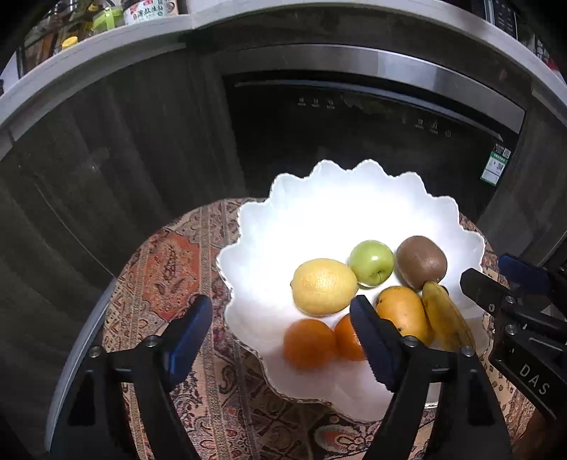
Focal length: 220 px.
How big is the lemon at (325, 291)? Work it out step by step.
Physical size ≈ 5.2 cm
Edges: (316, 258), (331, 314)
Size in the image = sqrt((331 - 316)^2 + (314 - 258)^2) = 58 px
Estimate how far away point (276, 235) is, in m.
0.245
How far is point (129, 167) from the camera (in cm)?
29.8
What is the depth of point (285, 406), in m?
0.161
